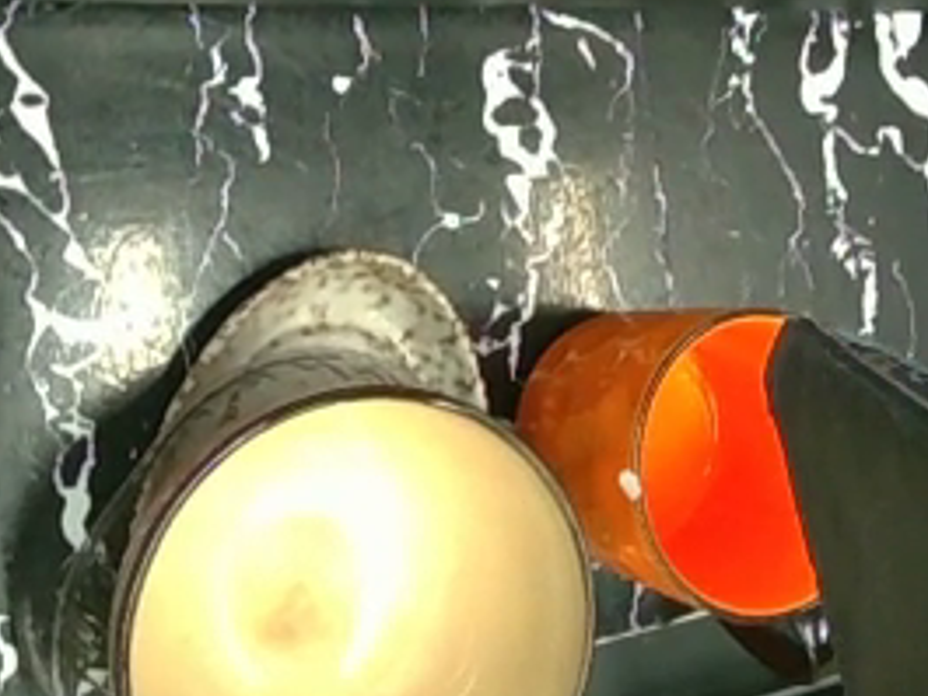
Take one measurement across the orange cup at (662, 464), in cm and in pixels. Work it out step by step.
True size ≈ 8.0 cm
Edges: (643, 317), (681, 598)
Size in the image = √((681 − 643)² + (598 − 317)²) = 284 px
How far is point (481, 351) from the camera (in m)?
0.452
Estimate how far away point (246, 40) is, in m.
0.430
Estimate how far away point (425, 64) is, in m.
0.452
